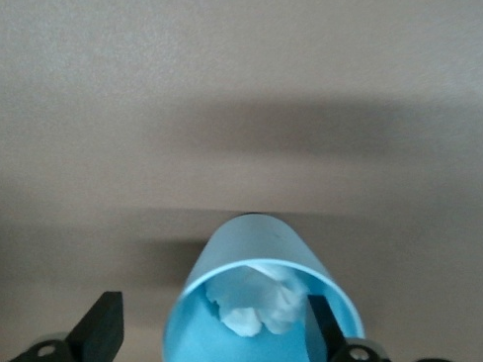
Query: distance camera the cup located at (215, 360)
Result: 18.3 centimeters
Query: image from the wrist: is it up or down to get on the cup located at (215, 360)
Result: down
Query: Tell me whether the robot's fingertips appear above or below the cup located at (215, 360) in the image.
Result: above
